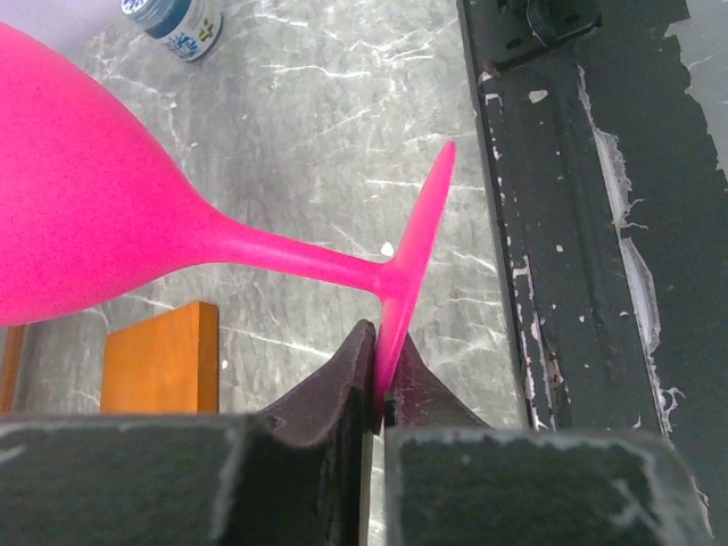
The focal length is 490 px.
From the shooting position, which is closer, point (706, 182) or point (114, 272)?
point (114, 272)

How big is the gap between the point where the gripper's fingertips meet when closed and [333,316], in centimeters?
19.1

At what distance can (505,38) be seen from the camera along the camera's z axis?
31.2 cm

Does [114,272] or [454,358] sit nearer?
[114,272]

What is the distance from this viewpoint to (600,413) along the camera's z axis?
0.230m

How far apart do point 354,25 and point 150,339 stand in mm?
305

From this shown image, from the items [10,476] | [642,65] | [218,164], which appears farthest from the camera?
[218,164]

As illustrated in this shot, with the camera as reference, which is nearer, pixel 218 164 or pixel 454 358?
pixel 454 358

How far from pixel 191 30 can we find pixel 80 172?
1.482 feet

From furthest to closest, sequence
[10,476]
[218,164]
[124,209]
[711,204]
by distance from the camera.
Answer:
[218,164] → [711,204] → [124,209] → [10,476]

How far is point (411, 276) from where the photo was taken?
0.111m

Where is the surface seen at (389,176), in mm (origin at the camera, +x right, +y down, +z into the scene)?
(19, -67, 343)

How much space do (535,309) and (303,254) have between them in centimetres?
17.4

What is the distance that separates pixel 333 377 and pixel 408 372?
16 millimetres

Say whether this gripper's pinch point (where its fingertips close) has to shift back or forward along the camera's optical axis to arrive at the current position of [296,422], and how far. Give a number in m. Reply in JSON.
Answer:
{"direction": "back", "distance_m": 0.072}

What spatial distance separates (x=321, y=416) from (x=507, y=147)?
0.256m

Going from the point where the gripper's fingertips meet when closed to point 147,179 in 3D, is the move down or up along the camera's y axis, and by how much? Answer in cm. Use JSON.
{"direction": "up", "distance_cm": 4.1}

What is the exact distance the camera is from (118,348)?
0.430 m

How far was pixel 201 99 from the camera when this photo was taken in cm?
50.1

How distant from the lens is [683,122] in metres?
0.239

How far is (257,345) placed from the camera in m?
0.371

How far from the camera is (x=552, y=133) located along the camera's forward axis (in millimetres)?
280

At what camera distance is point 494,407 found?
261 mm

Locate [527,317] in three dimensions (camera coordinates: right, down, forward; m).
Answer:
(0.090, 0.025, 0.263)

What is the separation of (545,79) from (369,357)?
0.821ft

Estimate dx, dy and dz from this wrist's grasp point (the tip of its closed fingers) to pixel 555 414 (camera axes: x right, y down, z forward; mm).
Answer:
(91, 54, 93)

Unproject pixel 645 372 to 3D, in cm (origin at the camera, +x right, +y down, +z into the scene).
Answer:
(13.4, 4.7, 22.2)
